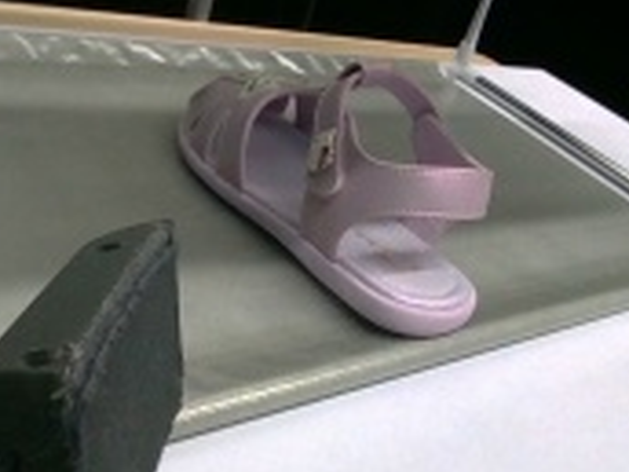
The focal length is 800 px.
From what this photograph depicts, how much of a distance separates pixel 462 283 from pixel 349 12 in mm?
1797

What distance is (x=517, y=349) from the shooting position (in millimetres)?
312

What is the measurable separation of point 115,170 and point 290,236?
0.084 meters

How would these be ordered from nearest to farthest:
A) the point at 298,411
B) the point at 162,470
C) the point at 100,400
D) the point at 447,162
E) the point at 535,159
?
the point at 100,400 < the point at 162,470 < the point at 298,411 < the point at 447,162 < the point at 535,159

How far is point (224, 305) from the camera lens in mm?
278

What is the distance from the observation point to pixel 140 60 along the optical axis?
1.417 feet

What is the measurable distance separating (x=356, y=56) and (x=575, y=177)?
17.2 cm

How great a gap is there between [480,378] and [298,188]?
0.106m

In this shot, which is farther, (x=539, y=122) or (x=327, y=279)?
(x=539, y=122)

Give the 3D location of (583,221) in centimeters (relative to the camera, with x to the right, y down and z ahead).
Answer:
(14.9, -0.8, 43.2)

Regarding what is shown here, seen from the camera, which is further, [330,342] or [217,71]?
[217,71]

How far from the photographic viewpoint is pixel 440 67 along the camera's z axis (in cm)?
59.6

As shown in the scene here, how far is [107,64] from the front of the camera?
41.9 centimetres

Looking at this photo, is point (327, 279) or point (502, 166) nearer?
point (327, 279)

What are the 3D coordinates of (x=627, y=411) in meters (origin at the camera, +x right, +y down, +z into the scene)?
(0.119, 0.067, 0.297)

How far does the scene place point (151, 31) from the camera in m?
0.479

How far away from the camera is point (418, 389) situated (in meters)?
0.274

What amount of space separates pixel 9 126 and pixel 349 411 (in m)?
0.192

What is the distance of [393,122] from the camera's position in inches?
18.45

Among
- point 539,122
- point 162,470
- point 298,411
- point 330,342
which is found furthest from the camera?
point 539,122

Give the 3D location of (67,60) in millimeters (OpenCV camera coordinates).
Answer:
(-125, -89, 408)

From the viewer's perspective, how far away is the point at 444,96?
1.765 feet

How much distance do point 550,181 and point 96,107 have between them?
0.851 ft
